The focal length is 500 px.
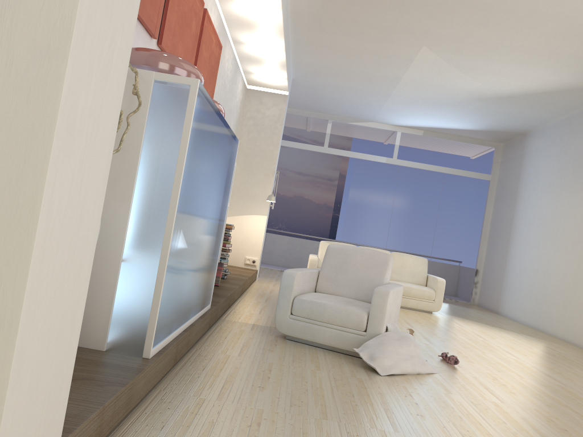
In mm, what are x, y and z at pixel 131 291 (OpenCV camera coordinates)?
(-785, 356, 2473)

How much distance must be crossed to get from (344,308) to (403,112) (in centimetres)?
679

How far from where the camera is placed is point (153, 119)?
250cm

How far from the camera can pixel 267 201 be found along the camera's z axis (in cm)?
854

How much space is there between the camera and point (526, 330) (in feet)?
25.5

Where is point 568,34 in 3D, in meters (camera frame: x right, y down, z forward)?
(3.09, -2.05, 5.64)

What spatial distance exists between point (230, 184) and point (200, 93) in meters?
1.55

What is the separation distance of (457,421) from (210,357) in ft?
5.04

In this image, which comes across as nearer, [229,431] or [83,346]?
[229,431]

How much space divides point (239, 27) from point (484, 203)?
284 inches

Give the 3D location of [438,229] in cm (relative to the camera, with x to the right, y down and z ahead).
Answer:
(321, 23, 1107)

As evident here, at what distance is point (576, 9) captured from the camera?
509 centimetres

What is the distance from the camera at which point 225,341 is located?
3.77 m

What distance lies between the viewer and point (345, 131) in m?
12.2

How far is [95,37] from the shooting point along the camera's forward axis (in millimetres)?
1270

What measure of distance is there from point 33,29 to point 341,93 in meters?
8.53

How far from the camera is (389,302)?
13.1ft

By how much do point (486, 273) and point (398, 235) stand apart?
200 centimetres

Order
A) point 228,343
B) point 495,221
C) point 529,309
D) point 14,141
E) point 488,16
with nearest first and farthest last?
point 14,141, point 228,343, point 488,16, point 529,309, point 495,221

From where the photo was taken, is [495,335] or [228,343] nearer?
[228,343]

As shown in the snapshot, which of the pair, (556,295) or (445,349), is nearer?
(445,349)

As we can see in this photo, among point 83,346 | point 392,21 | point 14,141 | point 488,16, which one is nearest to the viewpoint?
point 14,141

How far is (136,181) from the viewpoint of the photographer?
8.16ft
